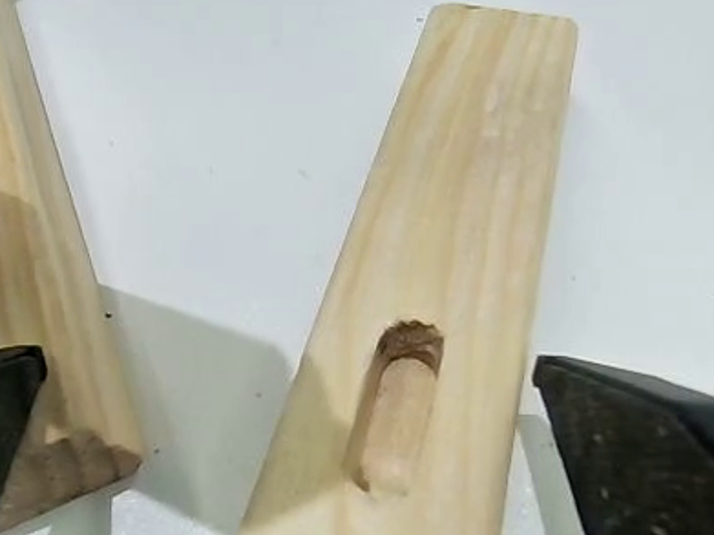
Operator: depth from camera for the loose leg @ (444, 263)
Use cm.
Robot: 10.5
Operator: depth from camera for point (512, 506)
Use cm.
Robot: 9.9
Operator: depth from camera for point (99, 313)
Use cm.
Robot: 11.3
Operator: depth from camera for point (2, 393)
Use cm.
Robot: 7.5
Operator: depth from camera for point (395, 360)
Use cm.
Robot: 9.8
